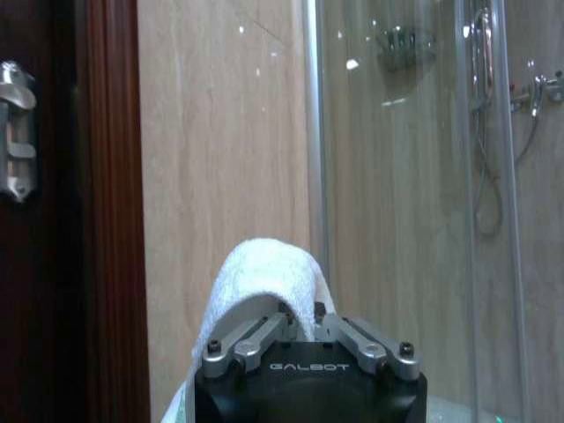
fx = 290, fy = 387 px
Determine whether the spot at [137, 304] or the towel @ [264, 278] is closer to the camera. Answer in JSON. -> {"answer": "towel @ [264, 278]"}
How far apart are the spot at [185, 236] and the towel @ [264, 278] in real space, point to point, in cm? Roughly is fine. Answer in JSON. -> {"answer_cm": 36}
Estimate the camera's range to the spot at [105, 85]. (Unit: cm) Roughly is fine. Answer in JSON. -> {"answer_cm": 39}
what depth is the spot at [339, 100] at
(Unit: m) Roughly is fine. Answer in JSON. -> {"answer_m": 0.80}
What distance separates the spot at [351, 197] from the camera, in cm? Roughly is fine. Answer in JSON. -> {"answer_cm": 78}
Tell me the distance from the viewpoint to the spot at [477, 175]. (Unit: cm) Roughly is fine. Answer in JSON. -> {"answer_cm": 61}
